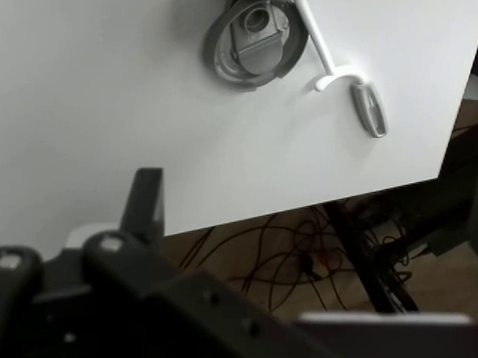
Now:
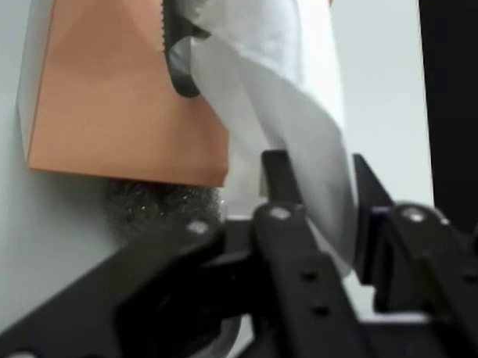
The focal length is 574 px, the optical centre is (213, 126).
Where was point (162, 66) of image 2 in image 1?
out of view
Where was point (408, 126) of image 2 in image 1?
out of view
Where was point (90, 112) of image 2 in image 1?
out of view
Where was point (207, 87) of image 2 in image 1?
out of view
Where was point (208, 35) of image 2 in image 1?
out of view
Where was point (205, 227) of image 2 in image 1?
on the gripper
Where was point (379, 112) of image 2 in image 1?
out of view
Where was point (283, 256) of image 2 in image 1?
on the gripper
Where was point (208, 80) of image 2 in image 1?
out of view
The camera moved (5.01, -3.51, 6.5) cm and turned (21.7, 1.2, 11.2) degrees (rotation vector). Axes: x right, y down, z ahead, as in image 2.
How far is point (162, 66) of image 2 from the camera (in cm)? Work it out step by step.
Same point in image 1: out of view, so can't triangulate
Estimated depth ≈ 22.9 cm
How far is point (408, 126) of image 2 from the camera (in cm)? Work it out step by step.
Same point in image 1: out of view, so can't triangulate
Estimated depth ≈ 44.7 cm
